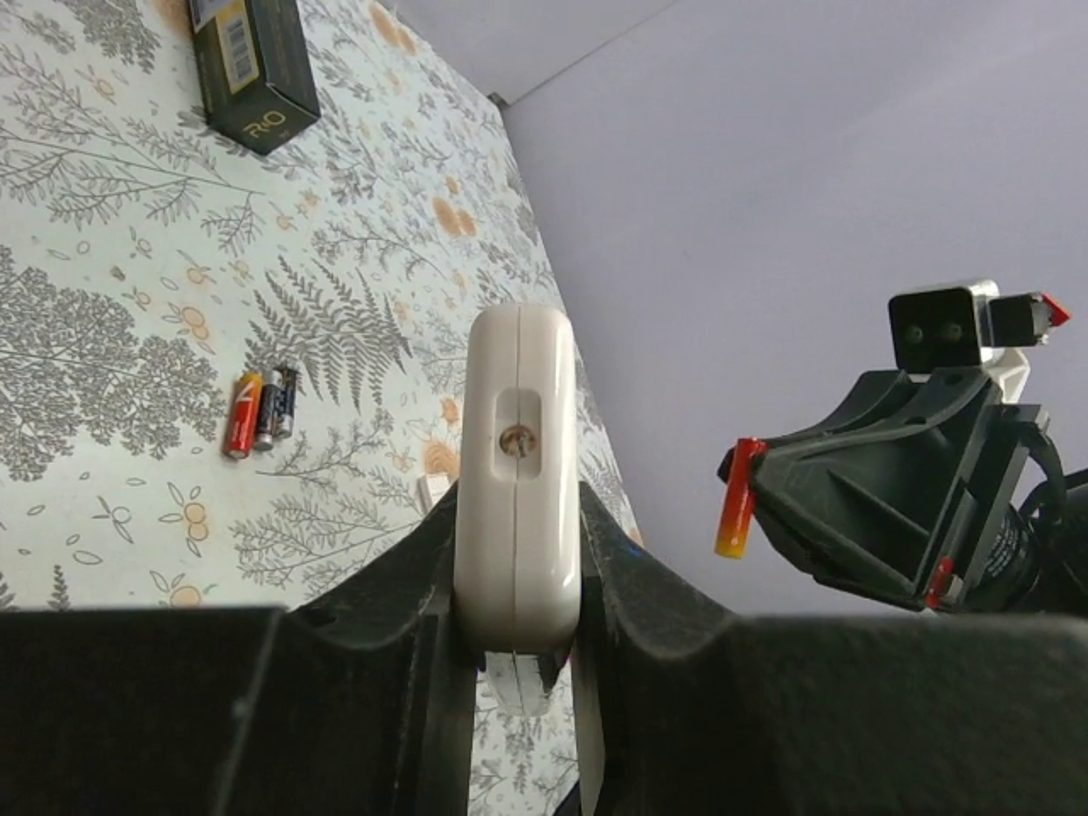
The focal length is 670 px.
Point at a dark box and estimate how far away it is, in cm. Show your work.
Position in the image: (259, 89)
Edge pixels: (202, 81), (307, 64)
Span in the image = √((307 − 202)² + (81 − 64)²) = 106 px
Physical span ≈ 5.9 cm
Distance from the camera = focal length × physical span / span in the image = 670 × 5.9 / 106 = 37.3 cm
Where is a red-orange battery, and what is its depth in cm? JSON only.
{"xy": [247, 398], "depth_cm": 31.4}
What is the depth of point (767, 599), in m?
0.769
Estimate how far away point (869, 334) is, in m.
0.727
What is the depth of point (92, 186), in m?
0.289
